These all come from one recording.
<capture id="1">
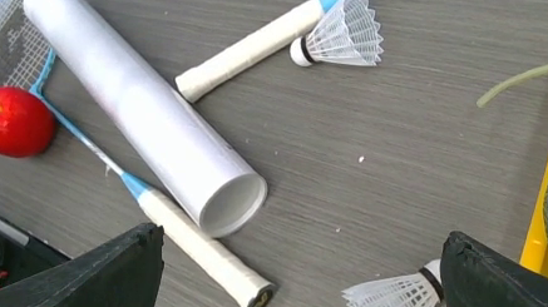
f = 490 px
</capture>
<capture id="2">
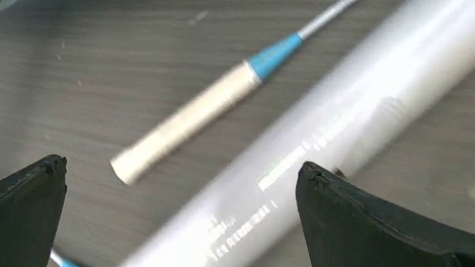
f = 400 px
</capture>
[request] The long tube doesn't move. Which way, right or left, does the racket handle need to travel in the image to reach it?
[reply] right
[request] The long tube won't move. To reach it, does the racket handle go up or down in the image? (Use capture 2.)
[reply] up
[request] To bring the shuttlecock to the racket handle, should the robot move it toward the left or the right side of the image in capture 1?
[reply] left
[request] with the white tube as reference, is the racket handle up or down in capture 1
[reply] up
